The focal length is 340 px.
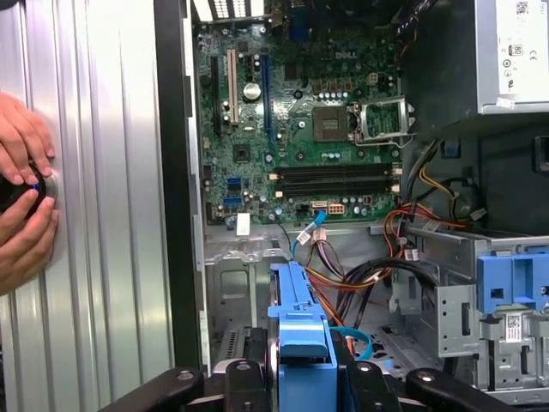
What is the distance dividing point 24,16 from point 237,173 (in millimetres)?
328

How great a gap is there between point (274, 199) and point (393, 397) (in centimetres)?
33.2

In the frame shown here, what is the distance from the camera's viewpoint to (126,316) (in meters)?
0.436

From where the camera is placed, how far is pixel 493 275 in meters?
0.274

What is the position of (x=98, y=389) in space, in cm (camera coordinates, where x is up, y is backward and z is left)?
(-23.3, -43.8, 23.0)

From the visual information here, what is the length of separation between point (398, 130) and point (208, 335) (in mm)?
316

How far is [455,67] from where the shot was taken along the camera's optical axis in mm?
309

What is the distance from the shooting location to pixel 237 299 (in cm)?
43.6

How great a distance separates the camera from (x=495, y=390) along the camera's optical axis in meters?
0.290

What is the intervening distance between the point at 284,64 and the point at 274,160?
0.387 ft

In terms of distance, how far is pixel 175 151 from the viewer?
10.18 inches

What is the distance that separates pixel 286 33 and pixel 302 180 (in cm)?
18.0

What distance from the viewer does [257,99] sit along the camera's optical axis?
41.3cm

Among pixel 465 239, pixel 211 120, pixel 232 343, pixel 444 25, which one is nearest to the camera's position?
pixel 465 239

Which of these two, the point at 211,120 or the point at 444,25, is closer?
the point at 444,25

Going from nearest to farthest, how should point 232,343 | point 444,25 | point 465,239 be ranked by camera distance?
point 465,239
point 444,25
point 232,343

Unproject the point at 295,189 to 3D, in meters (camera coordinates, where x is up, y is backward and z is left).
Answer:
(0.026, -0.415, -0.025)

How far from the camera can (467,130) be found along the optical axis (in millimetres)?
361

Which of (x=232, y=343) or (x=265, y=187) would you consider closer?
(x=232, y=343)

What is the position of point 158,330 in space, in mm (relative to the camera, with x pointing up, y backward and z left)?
(-156, -439, 151)

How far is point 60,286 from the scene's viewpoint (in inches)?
16.97

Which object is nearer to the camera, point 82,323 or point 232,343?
point 232,343

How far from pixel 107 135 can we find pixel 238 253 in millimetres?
268
